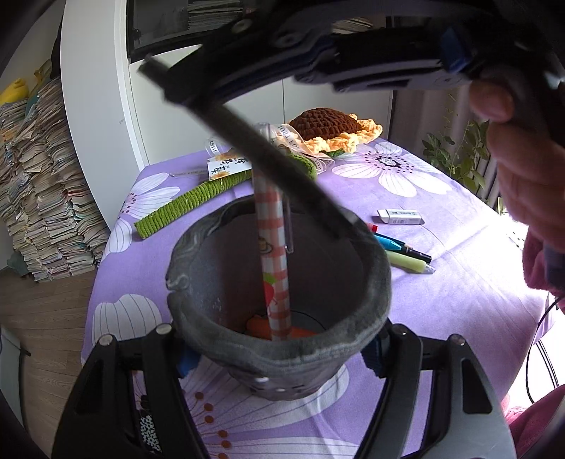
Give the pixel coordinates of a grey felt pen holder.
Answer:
(219, 317)

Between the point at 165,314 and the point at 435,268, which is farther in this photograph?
the point at 435,268

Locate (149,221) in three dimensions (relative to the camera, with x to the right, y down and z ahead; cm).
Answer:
(-15.9, -1.1, 22.1)

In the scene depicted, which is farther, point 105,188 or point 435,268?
point 105,188

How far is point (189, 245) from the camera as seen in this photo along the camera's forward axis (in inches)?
2.83

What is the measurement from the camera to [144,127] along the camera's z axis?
572mm

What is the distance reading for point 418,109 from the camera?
728 millimetres

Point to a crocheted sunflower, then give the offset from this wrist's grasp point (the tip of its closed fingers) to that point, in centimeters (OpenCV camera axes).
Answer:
(328,123), offset (7.1, -20.5, 17.8)

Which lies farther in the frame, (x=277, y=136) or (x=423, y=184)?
(x=423, y=184)

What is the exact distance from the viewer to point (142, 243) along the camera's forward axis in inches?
8.48

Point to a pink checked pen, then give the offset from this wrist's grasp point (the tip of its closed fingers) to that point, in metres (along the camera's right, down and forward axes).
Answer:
[274,247], offset (-0.003, -0.029, -0.050)

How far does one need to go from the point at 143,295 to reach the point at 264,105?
0.730 meters

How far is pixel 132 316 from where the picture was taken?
5.62 inches

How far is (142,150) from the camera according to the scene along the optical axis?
2.010ft

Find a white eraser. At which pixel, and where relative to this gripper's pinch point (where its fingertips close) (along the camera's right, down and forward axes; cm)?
(400,216), offset (13.6, -5.1, 9.6)

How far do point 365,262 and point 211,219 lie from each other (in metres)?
0.060

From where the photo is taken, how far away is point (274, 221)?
0.078m

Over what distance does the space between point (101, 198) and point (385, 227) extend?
886 millimetres

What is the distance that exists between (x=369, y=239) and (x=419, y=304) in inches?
5.05

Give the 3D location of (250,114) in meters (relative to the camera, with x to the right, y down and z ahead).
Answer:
(-0.119, -0.413, 0.687)

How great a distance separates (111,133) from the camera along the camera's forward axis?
18.97 inches
